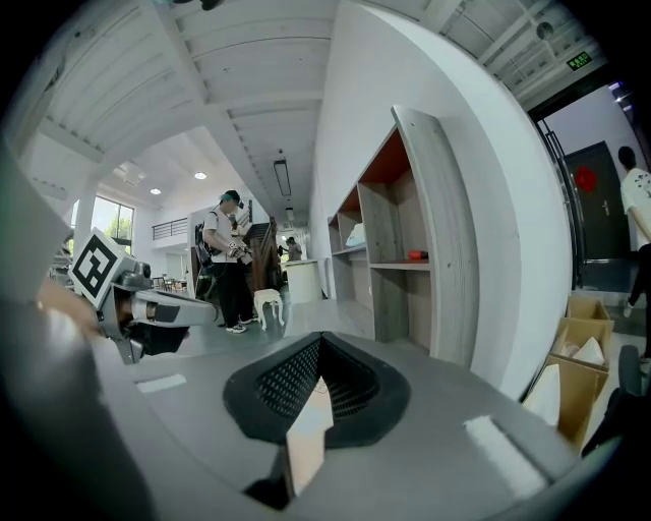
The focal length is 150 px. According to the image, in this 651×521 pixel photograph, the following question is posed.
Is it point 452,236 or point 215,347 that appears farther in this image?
point 215,347

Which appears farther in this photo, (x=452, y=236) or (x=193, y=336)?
(x=193, y=336)

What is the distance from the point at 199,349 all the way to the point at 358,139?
2168 mm

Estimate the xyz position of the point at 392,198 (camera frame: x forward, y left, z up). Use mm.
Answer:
(479, -229, 196)

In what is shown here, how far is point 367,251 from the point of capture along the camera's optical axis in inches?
18.19

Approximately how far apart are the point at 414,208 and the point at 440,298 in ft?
0.976

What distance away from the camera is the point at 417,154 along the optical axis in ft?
0.718

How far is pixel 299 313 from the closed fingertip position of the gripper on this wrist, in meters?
0.831

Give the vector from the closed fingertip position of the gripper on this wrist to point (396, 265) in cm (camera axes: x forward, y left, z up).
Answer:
(21.3, -16.4, 3.5)

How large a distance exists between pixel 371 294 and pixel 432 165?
1.217ft

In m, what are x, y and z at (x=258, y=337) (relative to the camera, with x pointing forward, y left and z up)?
(1.503, 0.715, -0.879)

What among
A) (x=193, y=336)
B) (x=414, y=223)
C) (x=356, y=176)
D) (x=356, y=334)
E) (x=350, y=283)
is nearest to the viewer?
(x=414, y=223)

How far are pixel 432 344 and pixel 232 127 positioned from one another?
8.182 feet

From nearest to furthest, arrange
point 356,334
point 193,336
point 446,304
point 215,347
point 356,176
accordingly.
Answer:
point 446,304
point 356,334
point 356,176
point 215,347
point 193,336

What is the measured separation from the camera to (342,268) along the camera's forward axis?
106.6cm

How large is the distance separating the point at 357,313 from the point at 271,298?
133.2cm

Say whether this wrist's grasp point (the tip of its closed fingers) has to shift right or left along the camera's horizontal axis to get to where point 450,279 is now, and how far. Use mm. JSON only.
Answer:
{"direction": "right", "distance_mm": 217}

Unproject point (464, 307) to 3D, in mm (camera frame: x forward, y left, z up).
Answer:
(219, -257, -94)

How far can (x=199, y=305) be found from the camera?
0.149 metres

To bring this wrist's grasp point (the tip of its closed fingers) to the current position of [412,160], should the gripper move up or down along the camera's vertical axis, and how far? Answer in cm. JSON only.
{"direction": "up", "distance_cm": 22.0}

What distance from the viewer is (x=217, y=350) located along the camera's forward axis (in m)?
1.197

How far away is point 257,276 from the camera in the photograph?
9.722 ft

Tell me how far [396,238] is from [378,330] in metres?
0.302

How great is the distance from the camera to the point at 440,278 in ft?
0.697

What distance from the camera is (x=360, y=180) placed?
0.456m

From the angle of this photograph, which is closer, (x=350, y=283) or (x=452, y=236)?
(x=452, y=236)

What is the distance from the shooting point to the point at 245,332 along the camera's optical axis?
5.377 feet
